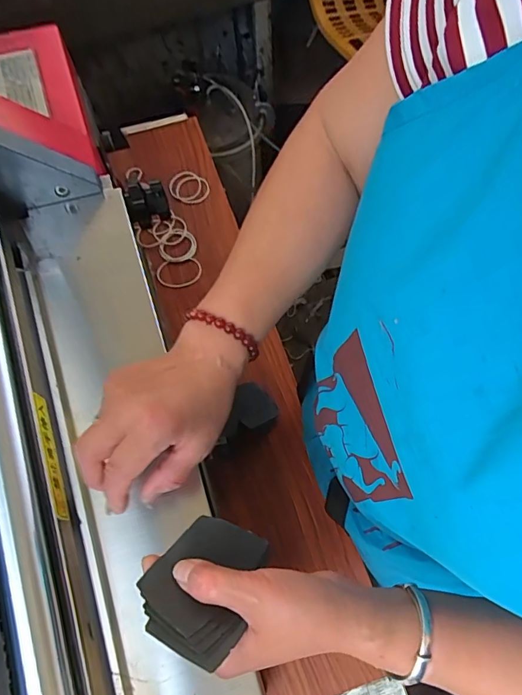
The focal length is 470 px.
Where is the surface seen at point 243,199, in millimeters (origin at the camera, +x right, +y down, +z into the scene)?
(-34, -363, 1370)

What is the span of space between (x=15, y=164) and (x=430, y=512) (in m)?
0.437

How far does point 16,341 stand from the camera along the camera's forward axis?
435mm

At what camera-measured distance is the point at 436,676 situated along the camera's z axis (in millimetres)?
238

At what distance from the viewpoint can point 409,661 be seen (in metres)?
0.237

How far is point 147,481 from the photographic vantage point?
0.329 m

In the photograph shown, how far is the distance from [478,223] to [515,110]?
0.129ft

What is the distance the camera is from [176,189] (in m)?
0.749

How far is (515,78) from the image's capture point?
0.192 meters

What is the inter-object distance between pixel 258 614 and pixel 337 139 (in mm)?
338

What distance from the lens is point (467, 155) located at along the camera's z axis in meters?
0.206

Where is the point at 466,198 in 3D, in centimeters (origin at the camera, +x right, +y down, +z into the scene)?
(8.6, -5.7, 20.2)

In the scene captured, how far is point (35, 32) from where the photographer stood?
60.2 centimetres

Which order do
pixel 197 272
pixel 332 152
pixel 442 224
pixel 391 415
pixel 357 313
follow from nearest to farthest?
pixel 442 224, pixel 391 415, pixel 357 313, pixel 332 152, pixel 197 272

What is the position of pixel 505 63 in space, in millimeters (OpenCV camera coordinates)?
(94, -101, 195)

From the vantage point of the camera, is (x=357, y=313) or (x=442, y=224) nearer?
(x=442, y=224)

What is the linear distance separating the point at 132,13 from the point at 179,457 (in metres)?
0.987

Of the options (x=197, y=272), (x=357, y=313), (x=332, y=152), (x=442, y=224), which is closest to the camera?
(x=442, y=224)

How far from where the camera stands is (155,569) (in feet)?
0.894

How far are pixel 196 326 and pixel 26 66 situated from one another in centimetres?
38.6

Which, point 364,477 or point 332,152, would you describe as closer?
point 364,477

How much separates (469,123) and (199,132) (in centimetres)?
65.3
